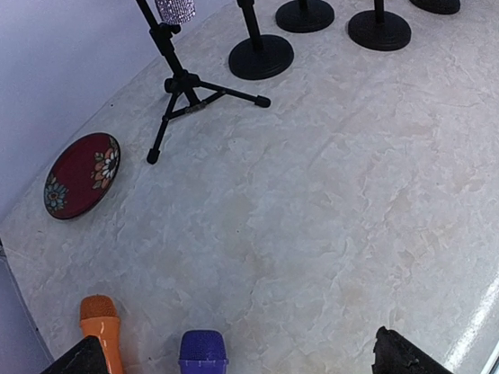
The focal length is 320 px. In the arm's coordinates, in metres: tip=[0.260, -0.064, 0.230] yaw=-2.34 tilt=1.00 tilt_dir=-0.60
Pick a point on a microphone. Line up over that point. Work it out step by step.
Microphone: pixel (204, 362)
Where the gripper would land: (300, 356)
Offset right in the picture ≈ -0.083 m
Offset up in the picture ≈ -0.002 m
Picture right, in the arm's axes = (cos(yaw), sin(yaw)) = (cos(-2.34), sin(-2.34)) = (-0.696, -0.718)
Picture up, in the arm's axes = (-sin(yaw), cos(yaw)) = (0.718, -0.696)
Move = offset right × picture right + offset up × picture up = -0.083 × (-0.696, -0.718) + (-0.002) × (0.718, -0.696) = (0.056, 0.061) m
Goal = tip + move = (0.260, -0.064) + (0.056, 0.061) = (0.316, -0.003) m
Length of the move = √(0.056² + 0.061²) = 0.083 m
Lined up before moving (within 0.02 m)? 0.083 ≥ 0.02, so no
